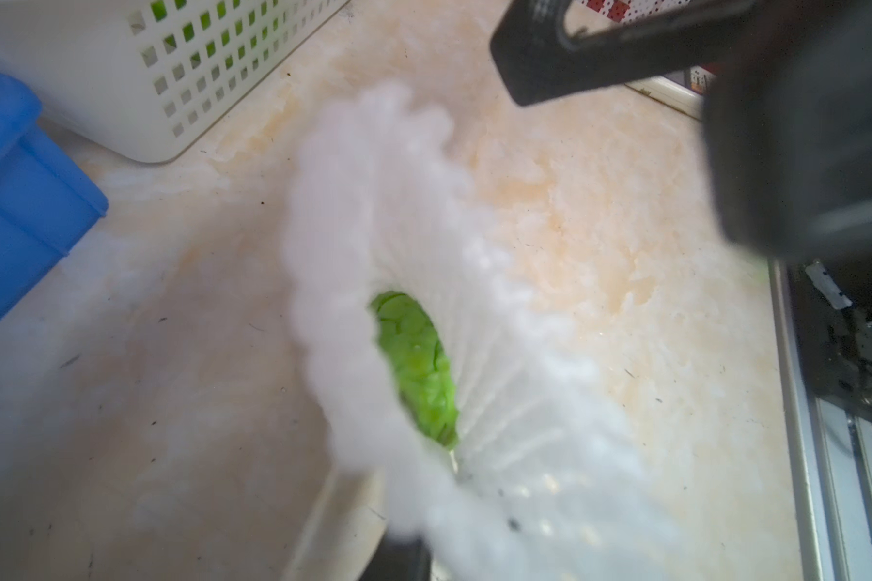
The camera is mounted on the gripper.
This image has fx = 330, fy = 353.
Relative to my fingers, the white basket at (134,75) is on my left.
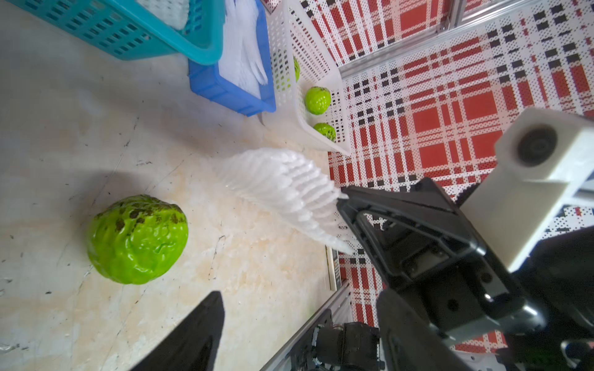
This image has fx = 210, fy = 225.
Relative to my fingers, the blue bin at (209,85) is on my left.
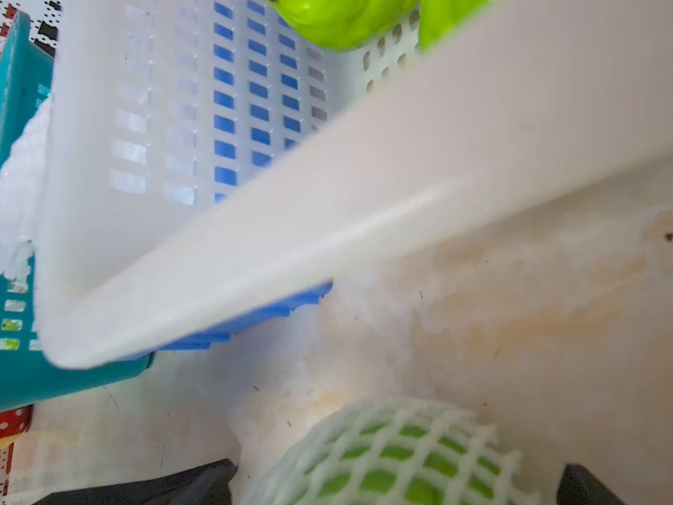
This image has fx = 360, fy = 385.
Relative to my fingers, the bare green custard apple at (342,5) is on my left.
